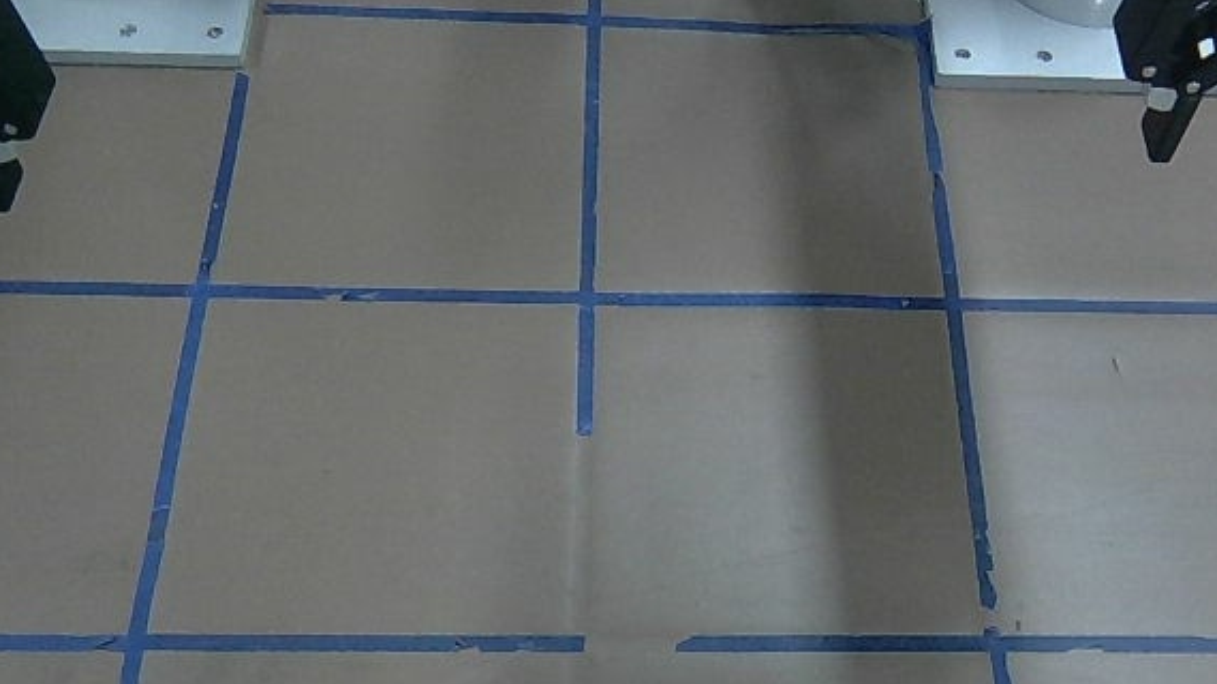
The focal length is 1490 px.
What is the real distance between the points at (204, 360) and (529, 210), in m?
0.231
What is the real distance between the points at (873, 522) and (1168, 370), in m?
0.228
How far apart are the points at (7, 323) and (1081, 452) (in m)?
0.683
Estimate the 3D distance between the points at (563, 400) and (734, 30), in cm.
33.4
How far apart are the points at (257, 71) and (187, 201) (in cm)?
11.7
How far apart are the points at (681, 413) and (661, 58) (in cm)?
29.8
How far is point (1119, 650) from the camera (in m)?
0.866
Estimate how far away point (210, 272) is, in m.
0.970
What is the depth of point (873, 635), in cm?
86.4
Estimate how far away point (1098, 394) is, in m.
0.950
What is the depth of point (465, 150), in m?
1.028
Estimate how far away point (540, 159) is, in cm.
102.8
